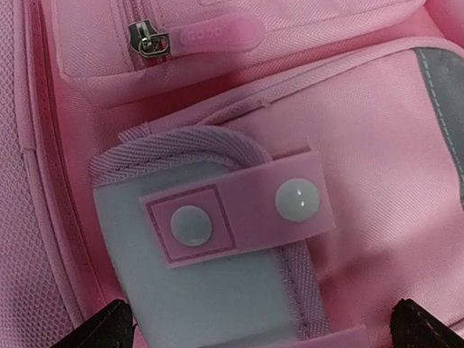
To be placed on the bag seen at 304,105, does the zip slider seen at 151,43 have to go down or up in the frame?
down
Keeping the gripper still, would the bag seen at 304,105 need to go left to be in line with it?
yep
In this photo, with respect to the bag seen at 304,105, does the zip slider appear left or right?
left
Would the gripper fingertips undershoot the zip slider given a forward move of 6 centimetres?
nope
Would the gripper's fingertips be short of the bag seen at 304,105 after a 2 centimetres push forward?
yep
